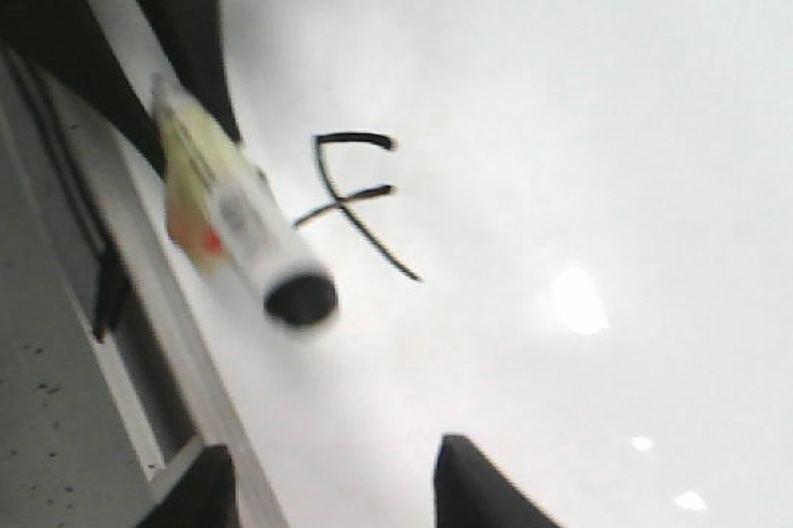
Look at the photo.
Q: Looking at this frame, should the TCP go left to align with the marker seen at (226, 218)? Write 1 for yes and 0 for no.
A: 1
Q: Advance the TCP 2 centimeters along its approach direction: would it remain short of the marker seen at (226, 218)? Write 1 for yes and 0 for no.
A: 1
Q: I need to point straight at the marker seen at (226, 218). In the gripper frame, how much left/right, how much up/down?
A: left 2.6 centimeters, then up 3.1 centimeters
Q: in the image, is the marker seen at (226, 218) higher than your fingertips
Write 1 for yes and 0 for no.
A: 1
